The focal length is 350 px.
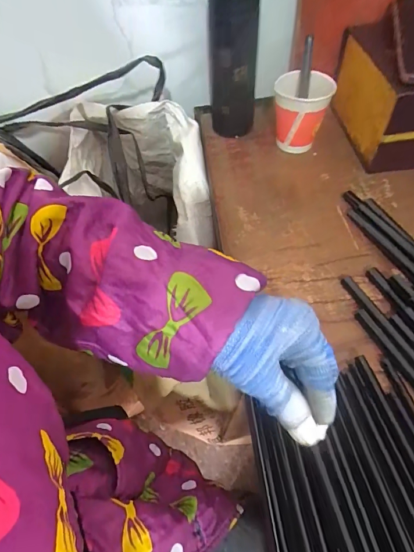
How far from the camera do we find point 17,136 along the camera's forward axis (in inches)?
22.99

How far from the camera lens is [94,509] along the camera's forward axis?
0.997ft

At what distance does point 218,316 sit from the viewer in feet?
0.70

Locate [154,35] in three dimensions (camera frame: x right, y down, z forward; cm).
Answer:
(-9.0, -41.1, 59.2)

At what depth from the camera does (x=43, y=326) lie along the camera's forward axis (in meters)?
0.31

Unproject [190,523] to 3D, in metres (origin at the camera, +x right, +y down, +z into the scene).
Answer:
(-0.017, 0.242, 0.344)

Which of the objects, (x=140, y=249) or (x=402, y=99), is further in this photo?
(x=402, y=99)

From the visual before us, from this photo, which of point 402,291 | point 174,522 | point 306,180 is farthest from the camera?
point 306,180

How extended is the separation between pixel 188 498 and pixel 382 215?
391mm

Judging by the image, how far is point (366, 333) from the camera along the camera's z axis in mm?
353

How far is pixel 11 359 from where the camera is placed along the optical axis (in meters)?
0.21

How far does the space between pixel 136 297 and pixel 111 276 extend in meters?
0.02

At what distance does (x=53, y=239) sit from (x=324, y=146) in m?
0.42

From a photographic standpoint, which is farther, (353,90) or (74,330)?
(353,90)

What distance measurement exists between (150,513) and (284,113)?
0.48 metres

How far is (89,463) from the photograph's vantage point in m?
0.34

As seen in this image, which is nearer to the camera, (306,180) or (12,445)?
(12,445)

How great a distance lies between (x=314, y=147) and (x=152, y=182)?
0.901ft

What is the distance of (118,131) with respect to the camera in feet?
1.73

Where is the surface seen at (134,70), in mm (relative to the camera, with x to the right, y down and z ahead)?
(-95, -267, 449)

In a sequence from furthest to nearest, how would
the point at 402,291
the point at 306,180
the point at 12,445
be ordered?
the point at 306,180 > the point at 402,291 > the point at 12,445

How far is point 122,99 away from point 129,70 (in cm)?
12.6

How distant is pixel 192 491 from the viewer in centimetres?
38.2
